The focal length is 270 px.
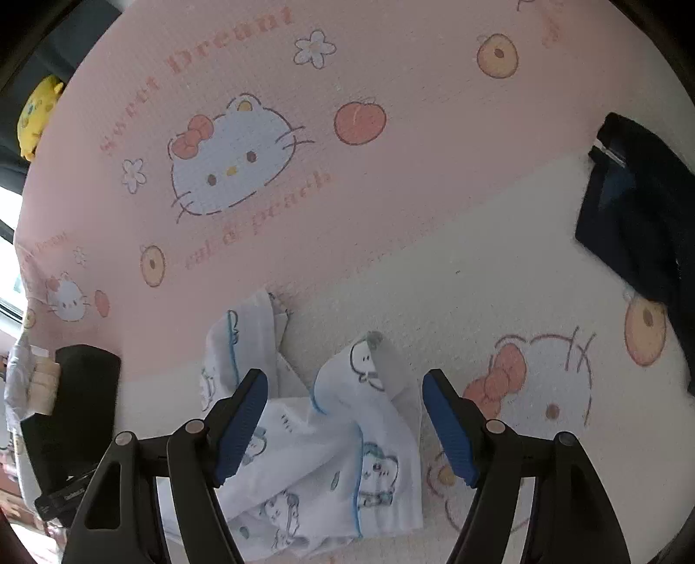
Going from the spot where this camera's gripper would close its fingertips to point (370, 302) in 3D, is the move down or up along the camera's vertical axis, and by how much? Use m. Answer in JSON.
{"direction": "up", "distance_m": 0.033}

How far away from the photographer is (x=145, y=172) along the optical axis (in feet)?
0.86

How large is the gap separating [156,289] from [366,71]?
39.6cm

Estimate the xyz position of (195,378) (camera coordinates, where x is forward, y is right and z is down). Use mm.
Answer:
(241, -158, 85)

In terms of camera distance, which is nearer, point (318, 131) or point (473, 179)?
point (473, 179)

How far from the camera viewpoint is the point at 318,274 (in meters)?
0.23

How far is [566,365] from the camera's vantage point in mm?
121

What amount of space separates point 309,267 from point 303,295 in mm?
26

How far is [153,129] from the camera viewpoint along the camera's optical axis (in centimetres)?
23.5

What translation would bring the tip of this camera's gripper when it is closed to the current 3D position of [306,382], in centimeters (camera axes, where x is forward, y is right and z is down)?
(6.3, -3.1, 2.7)

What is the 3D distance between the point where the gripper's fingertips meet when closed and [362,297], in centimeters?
8.0

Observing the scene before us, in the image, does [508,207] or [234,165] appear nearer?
[508,207]

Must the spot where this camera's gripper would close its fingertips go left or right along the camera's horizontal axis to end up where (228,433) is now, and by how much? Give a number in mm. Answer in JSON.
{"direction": "left", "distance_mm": 38}

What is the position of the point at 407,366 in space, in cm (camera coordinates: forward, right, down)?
(15.7, 3.8, 4.2)

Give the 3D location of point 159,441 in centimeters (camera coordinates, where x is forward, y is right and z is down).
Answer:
(6.3, -6.2, 4.8)

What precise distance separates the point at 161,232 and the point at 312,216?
0.22 m

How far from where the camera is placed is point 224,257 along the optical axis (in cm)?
28.3

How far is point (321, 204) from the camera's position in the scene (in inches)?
9.99

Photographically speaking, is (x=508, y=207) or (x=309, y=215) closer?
(x=508, y=207)

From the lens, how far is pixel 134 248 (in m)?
0.30

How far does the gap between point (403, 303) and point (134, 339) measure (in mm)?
391

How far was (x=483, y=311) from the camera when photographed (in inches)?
6.24

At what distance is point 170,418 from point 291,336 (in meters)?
0.20

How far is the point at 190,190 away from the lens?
285 mm

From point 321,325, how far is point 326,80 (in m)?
0.28
